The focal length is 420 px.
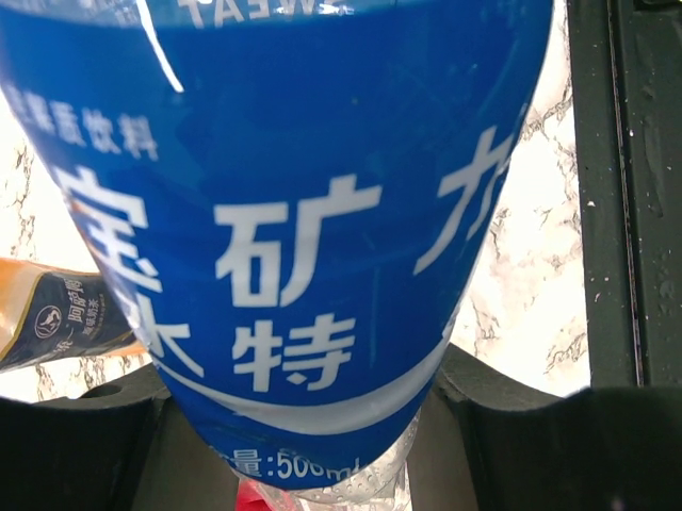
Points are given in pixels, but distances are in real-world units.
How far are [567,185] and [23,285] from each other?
1.165ft

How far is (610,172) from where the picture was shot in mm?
316

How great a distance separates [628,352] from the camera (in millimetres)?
299

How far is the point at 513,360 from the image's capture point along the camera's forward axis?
0.308 m

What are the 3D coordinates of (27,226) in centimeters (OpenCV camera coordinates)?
(-30.4, -3.3, 39.6)

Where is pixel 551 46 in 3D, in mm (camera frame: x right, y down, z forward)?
(164, -169, 326)

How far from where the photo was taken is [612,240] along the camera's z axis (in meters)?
0.310

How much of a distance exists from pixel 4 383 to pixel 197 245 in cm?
46.0

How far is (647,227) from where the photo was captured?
30.4cm

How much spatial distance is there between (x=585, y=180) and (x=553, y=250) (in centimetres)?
6.2

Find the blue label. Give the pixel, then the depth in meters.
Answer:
(297, 233), 0.048 meters

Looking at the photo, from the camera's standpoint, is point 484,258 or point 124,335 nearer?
point 124,335

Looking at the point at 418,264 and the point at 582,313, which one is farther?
the point at 582,313

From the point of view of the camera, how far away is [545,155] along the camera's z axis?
31.9 centimetres

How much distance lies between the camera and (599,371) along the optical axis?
0.299 metres

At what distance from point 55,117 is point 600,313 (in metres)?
0.345

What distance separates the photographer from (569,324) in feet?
0.997

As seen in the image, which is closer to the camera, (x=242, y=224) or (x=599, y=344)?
(x=242, y=224)
